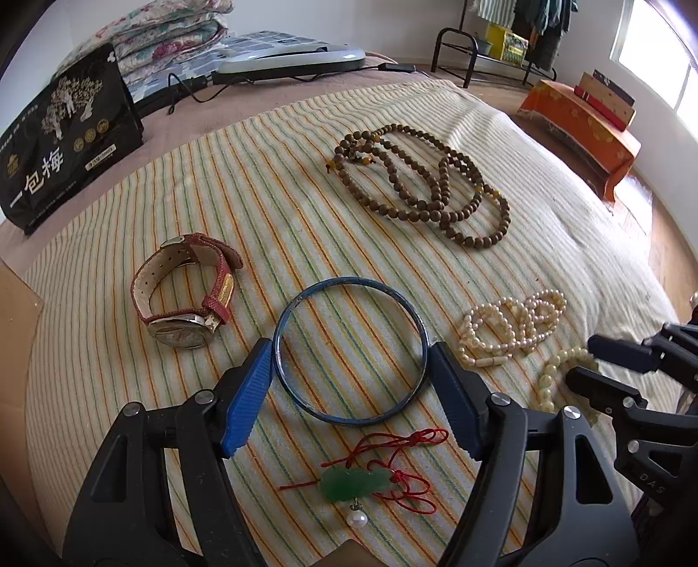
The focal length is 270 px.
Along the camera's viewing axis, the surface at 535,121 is 108.6 cm out.
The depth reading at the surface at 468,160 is 18.3 cm.
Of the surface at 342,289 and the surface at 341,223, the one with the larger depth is the surface at 341,223.
